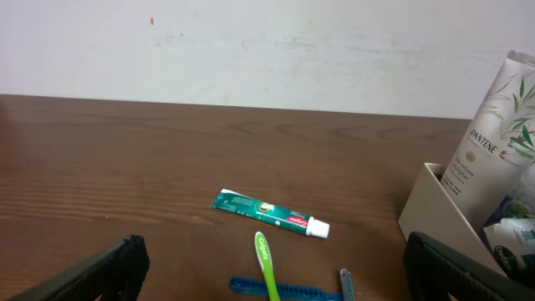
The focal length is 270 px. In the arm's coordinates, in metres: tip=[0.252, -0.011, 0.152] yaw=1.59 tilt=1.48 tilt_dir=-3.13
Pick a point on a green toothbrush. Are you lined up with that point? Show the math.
Green toothbrush: pixel (261, 242)
Where the gripper would land, going straight down: below the picture
Offset right in the picture: about 0.006 m
Offset up in the picture: about 0.126 m
Picture right, in the arm's axes = (cos(yaw), sin(yaw)) = (cos(1.59), sin(1.59)) = (-0.019, 1.000)
Picture up, in the arm's axes = (-sin(yaw), cos(yaw)) = (-1.000, -0.019)
Move = offset right * picture right + offset up * picture up = 0.006 * (-0.019, 1.000) + 0.126 * (-1.000, -0.019) = (-0.126, 0.004) m
Target = tip + move = (0.252, -0.011) + (-0.126, 0.004) = (0.126, -0.007) m
Length of the move = sqrt((-0.126)^2 + 0.004^2) = 0.126 m
Lined up (within 0.02 m)? 0.126 >= 0.02, so no
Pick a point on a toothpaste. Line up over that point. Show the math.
Toothpaste: pixel (231, 201)
Where the gripper would land, going straight down: below the picture
Offset right in the picture: about -0.033 m
Offset up in the picture: about 0.191 m
Picture right, in the arm's axes = (cos(yaw), sin(yaw)) = (cos(1.59), sin(1.59)) = (-0.019, 1.000)
Picture up, in the arm's axes = (-sin(yaw), cos(yaw)) = (-1.000, -0.019)
Move = offset right * picture right + offset up * picture up = -0.033 * (-0.019, 1.000) + 0.191 * (-1.000, -0.019) = (-0.190, -0.037) m
Target = tip + move = (0.252, -0.011) + (-0.190, -0.037) = (0.062, -0.048) m
Length of the move = sqrt((-0.190)^2 + (-0.037)^2) = 0.194 m
Lined up before the move (within 0.02 m)? 0.194 >= 0.02, so no
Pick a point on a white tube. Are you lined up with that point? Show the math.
White tube: pixel (495, 153)
Where the gripper would land, going straight down: below the picture
Offset right in the picture: about 0.189 m
Offset up in the picture: about 0.125 m
Picture right, in the arm's axes = (cos(yaw), sin(yaw)) = (cos(1.59), sin(1.59)) = (-0.019, 1.000)
Picture up, in the arm's axes = (-sin(yaw), cos(yaw)) = (-1.000, -0.019)
Move = offset right * picture right + offset up * picture up = 0.189 * (-0.019, 1.000) + 0.125 * (-1.000, -0.019) = (-0.129, 0.187) m
Target = tip + move = (0.252, -0.011) + (-0.129, 0.187) = (0.123, 0.176) m
Length of the move = sqrt((-0.129)^2 + 0.187^2) = 0.227 m
Lined up (within 0.02 m)? 0.227 >= 0.02, so no
